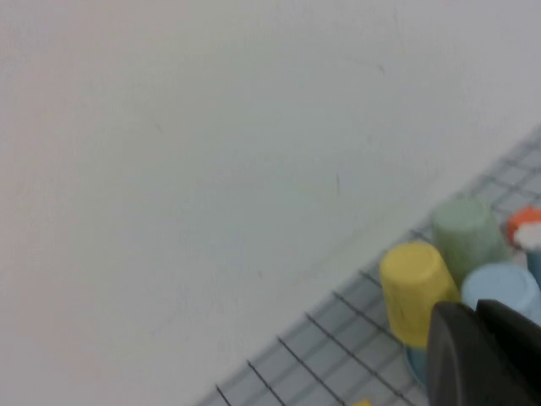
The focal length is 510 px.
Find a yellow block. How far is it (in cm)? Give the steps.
Position in the image: (416, 278)
Endpoints: (385, 301), (456, 286)
Apparent size = √((456 - 385)² + (301 - 286)²) = 73 px
Real size ≈ 6.5 cm
Depth = focal length · real size / apparent size = 510 · 6.5 / 73 = 45.4 cm
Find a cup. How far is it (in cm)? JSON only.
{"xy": [468, 238], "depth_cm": 48.6}
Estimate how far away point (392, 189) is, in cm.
70.7
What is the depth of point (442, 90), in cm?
69.1
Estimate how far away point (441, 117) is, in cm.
70.8
